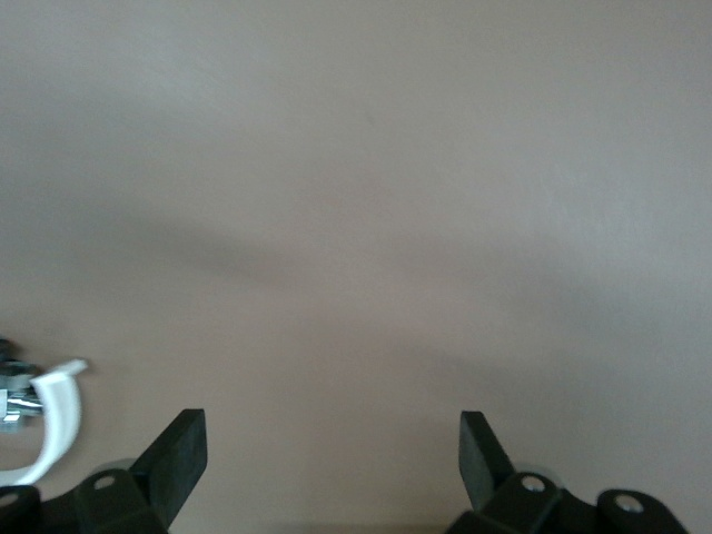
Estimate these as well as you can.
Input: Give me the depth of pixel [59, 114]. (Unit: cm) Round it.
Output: That's 31 centimeters.
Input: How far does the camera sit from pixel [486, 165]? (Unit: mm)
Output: Estimated at 320 millimeters.
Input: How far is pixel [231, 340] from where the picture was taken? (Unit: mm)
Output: About 355 millimeters from the camera.
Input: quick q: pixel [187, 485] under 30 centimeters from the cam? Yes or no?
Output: yes
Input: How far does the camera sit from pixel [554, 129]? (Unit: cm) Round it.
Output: Estimated at 31 centimeters.
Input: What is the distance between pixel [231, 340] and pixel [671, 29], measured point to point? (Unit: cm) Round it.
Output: They're about 40 centimeters apart.
